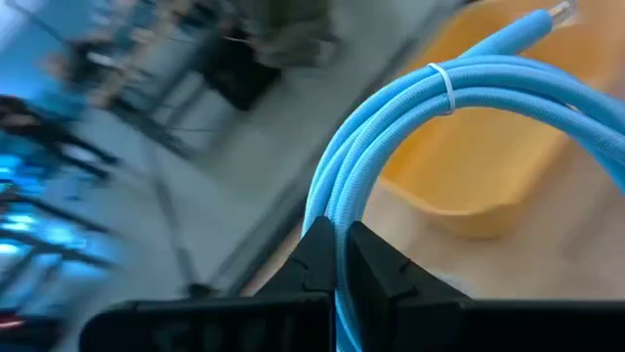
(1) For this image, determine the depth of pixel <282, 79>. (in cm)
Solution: Around 264.0 cm.
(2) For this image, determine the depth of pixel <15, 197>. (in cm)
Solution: Around 261.4 cm.
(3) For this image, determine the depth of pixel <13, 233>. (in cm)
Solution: Around 237.5 cm.
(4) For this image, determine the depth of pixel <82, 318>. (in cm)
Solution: Around 246.5 cm.
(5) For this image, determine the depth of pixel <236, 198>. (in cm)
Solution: Around 210.7 cm.
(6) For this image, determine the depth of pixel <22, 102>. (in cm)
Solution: Around 279.0 cm.
